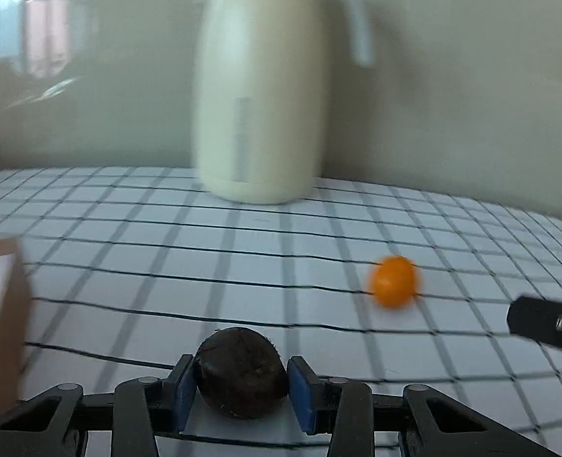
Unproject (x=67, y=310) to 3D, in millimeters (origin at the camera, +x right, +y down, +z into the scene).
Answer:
(-133, 48, 195)

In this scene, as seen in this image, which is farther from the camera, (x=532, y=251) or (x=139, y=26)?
(x=139, y=26)

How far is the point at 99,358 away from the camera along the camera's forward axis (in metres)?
0.167

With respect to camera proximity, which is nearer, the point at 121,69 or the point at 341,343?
the point at 341,343

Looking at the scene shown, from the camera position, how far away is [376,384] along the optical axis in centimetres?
17.4

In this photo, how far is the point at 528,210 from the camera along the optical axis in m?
0.483

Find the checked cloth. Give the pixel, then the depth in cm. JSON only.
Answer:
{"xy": [195, 251], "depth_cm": 27.2}

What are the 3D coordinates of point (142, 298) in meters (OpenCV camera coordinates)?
(-0.088, 0.043, 0.216)

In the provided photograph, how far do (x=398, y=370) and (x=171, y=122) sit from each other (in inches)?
16.11

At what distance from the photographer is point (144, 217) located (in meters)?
0.319

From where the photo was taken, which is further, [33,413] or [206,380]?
[206,380]

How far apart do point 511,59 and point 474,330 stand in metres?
0.430

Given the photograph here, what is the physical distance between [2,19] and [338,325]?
0.613 meters

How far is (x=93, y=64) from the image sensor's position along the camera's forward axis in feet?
1.366

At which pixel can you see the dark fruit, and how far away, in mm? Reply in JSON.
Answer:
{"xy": [242, 378], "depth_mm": 126}

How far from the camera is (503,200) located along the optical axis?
0.508 metres

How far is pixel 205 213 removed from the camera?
1.106 ft

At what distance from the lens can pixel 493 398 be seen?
167mm

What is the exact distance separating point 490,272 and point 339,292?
0.162 meters
